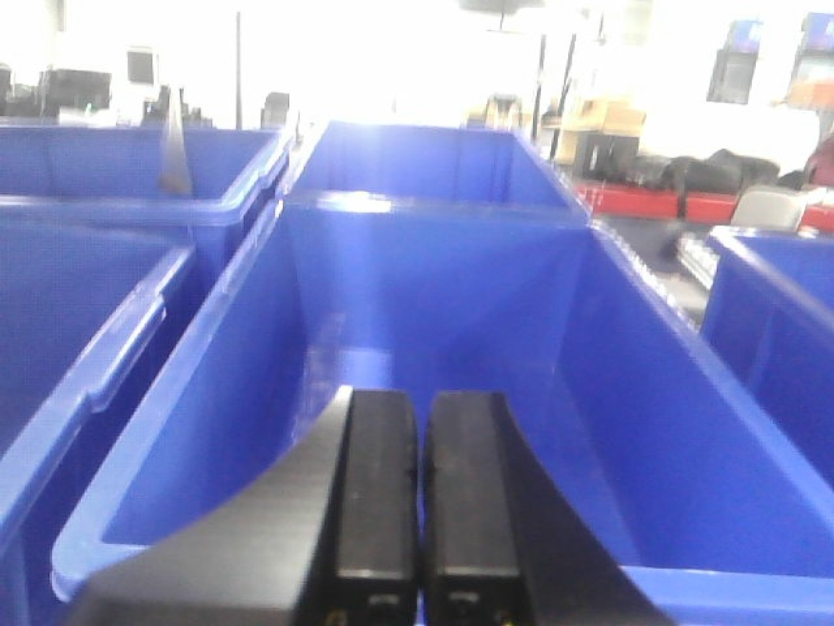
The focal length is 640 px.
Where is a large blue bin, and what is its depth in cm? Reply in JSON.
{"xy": [421, 163], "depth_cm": 109.4}
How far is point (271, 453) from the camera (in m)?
0.544
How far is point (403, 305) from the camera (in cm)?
70.3
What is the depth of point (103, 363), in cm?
38.0
